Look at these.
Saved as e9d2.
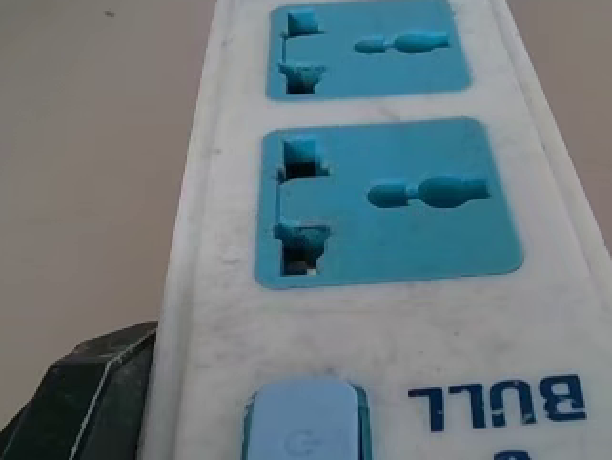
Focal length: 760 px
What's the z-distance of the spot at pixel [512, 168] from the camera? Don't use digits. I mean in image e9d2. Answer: Ten centimetres
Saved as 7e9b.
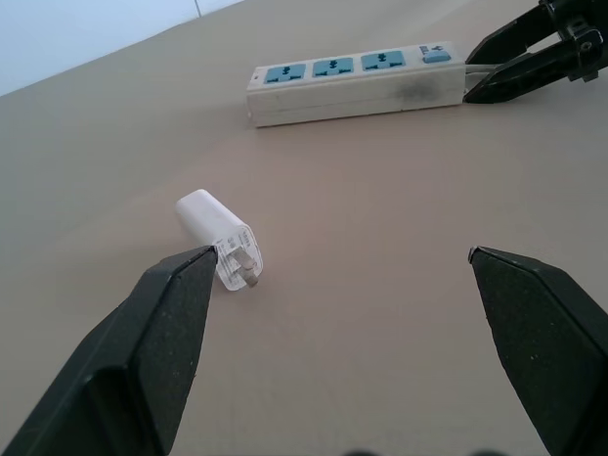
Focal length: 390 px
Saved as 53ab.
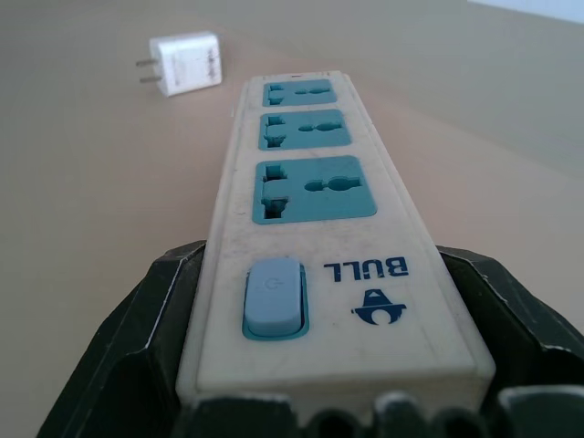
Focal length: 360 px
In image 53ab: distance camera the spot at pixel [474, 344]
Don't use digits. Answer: Six centimetres
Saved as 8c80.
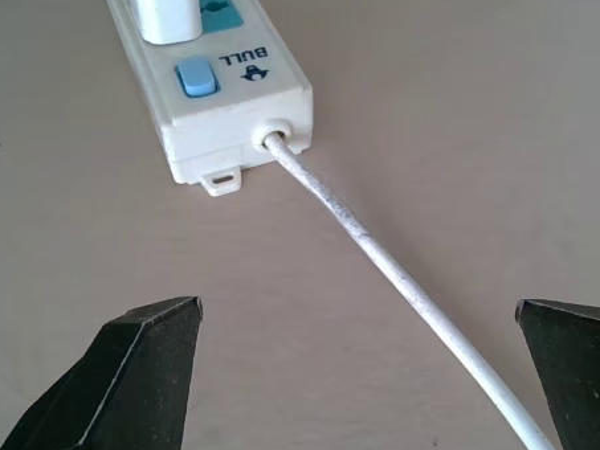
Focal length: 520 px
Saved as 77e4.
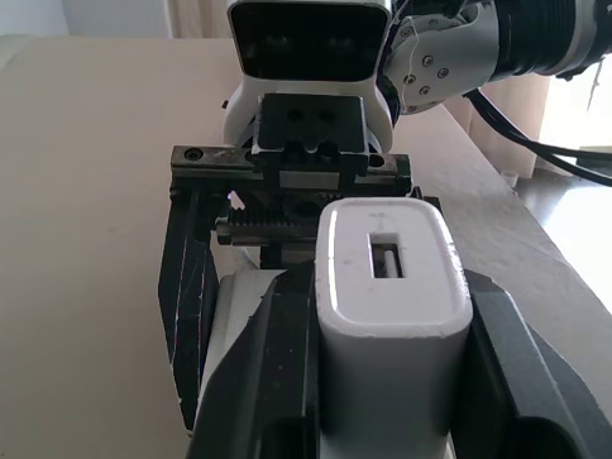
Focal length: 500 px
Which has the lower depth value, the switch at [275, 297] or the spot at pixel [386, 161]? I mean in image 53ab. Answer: The switch at [275, 297]
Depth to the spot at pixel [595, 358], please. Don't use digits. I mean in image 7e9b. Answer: Six centimetres
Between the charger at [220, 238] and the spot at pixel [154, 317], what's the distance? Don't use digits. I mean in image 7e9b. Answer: Twelve centimetres
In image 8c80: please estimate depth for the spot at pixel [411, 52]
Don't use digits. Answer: Twenty-nine centimetres
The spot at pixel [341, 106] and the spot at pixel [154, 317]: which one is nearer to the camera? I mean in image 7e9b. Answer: The spot at pixel [154, 317]
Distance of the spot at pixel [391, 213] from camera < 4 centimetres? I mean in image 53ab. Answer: Nope
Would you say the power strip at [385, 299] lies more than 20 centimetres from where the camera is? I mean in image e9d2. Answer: Nope
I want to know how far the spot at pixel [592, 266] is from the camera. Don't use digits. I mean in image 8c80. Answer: Twenty-two centimetres
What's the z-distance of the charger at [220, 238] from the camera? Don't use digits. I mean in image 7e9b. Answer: Nineteen centimetres
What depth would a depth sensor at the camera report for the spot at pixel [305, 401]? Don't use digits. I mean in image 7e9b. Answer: Sixteen centimetres
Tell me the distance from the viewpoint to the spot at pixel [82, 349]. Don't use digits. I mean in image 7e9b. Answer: Six centimetres
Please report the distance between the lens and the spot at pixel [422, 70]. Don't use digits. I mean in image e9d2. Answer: Twelve centimetres
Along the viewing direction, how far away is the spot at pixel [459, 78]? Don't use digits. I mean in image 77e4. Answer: Twenty-five centimetres
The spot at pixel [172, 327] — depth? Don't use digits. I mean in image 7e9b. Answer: Seven centimetres
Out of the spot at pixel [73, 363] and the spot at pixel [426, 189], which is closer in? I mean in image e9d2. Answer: The spot at pixel [73, 363]
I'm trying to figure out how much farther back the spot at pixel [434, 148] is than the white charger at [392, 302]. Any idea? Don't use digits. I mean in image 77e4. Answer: Twenty-seven centimetres
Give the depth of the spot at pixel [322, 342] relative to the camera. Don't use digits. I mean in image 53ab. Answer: Seven centimetres
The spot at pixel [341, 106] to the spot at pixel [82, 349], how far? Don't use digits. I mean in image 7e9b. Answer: Twenty-nine centimetres
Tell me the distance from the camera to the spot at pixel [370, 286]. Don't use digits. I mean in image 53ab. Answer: Seven centimetres
